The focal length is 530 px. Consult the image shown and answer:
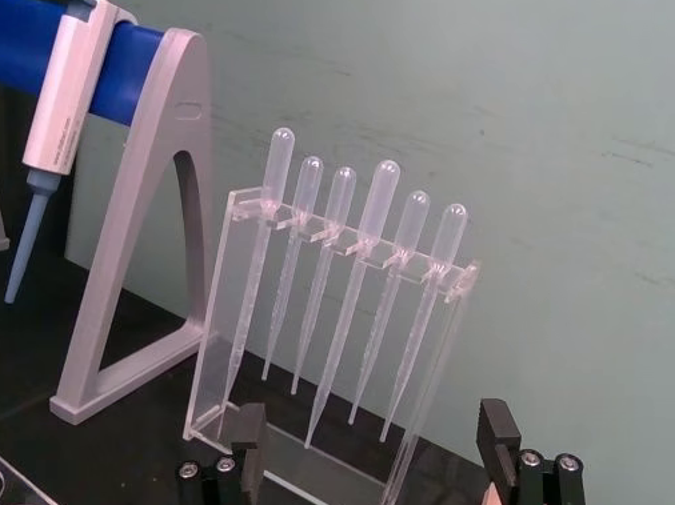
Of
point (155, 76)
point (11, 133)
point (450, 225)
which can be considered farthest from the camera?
point (11, 133)

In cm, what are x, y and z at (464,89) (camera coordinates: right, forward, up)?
(15.7, 64.6, 20.1)

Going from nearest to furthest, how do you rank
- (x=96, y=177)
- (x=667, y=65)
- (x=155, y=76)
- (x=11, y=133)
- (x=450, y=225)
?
(x=450, y=225)
(x=155, y=76)
(x=667, y=65)
(x=11, y=133)
(x=96, y=177)

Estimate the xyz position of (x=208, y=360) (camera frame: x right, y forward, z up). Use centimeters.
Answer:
(-9.1, 37.1, -7.7)

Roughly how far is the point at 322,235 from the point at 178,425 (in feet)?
0.65

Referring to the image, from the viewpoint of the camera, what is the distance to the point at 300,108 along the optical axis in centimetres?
75.4

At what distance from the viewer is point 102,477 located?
0.34 meters

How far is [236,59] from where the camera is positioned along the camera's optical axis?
785 millimetres

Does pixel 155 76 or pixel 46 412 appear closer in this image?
pixel 155 76

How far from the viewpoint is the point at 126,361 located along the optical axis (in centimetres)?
43.3

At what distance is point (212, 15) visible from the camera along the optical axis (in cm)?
78.7

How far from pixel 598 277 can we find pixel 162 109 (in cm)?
53.0

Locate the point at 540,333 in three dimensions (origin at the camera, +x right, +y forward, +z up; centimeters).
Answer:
(26.1, 67.4, -10.4)

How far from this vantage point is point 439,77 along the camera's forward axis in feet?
2.15

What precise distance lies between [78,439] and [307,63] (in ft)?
1.83

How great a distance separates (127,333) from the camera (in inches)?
19.80

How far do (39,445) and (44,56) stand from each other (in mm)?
280

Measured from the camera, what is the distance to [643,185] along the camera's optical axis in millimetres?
586

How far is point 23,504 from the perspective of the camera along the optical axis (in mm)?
251

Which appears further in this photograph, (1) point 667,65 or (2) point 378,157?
(2) point 378,157

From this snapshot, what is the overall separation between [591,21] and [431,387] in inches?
18.73

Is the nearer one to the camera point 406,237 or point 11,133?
point 406,237

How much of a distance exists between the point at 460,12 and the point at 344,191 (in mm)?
427
